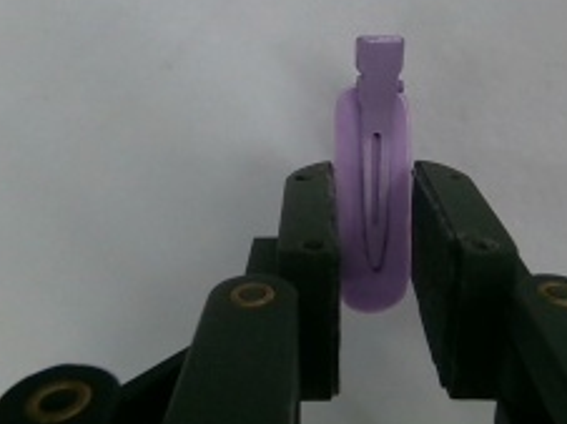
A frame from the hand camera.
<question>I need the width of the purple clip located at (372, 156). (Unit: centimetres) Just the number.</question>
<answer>1.3</answer>
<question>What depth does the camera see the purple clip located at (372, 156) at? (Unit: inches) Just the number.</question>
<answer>3.7</answer>
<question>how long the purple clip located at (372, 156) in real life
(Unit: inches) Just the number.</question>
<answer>1.8</answer>
